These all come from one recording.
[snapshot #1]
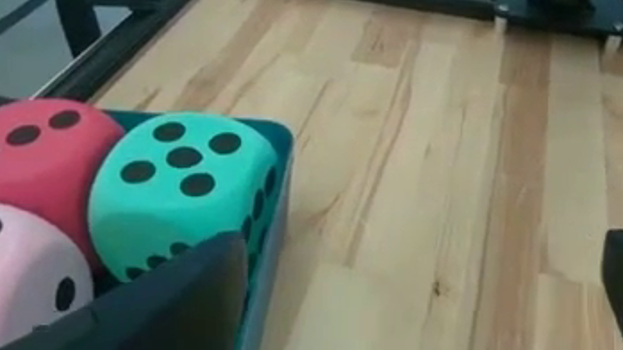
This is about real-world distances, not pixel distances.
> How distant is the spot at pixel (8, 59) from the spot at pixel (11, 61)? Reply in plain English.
Approximately 21 mm.
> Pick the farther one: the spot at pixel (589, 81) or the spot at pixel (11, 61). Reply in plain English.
The spot at pixel (11, 61), it's more distant.
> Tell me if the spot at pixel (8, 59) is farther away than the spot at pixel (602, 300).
yes
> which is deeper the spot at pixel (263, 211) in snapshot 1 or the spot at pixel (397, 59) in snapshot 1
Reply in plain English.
The spot at pixel (397, 59) in snapshot 1 is farther.
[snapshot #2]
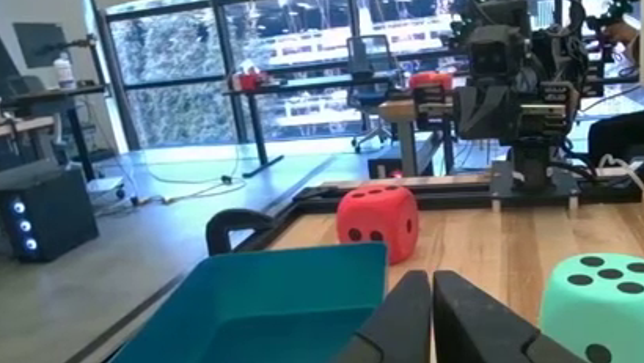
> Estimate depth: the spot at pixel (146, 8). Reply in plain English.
Close to 5118 mm.
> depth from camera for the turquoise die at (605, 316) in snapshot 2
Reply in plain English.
Roughly 305 mm from the viewpoint.
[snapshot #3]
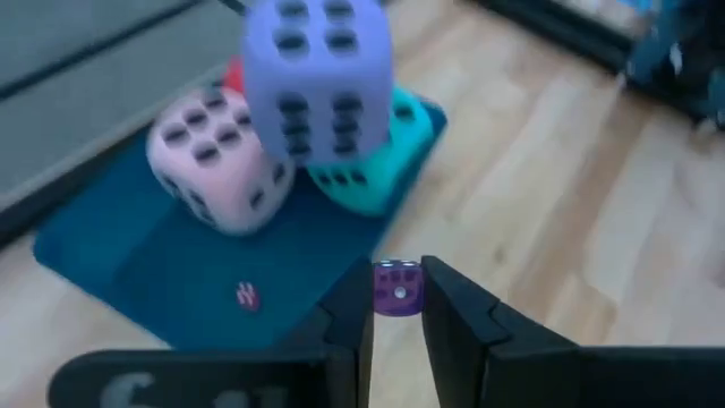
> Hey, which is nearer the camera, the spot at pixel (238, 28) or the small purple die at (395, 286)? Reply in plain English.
The small purple die at (395, 286) is the nearer one.
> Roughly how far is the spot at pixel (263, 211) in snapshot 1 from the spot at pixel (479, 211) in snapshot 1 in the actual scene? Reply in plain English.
Close to 152 mm.
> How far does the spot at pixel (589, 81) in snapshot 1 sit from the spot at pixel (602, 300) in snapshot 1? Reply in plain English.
Best guess: 231 mm.
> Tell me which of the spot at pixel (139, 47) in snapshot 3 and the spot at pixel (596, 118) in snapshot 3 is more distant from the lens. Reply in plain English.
The farther one is the spot at pixel (139, 47) in snapshot 3.
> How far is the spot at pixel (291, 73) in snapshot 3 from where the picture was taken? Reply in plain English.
181 mm from the camera.
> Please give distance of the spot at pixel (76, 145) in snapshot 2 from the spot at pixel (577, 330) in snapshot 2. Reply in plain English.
I'd say 5142 mm.
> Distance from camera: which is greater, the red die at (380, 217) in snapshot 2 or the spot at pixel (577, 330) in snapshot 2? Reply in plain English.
Probably the red die at (380, 217) in snapshot 2.
